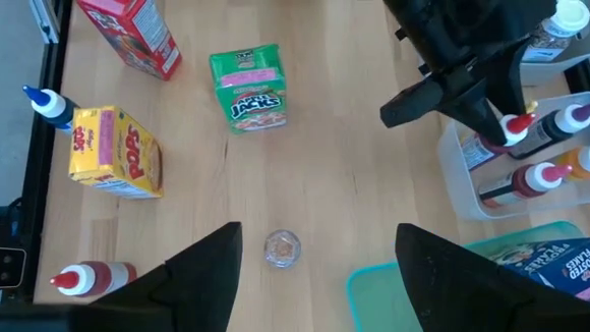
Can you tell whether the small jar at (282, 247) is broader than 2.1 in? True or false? False
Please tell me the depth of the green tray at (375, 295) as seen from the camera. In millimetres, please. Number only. 389
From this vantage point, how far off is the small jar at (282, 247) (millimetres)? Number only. 349
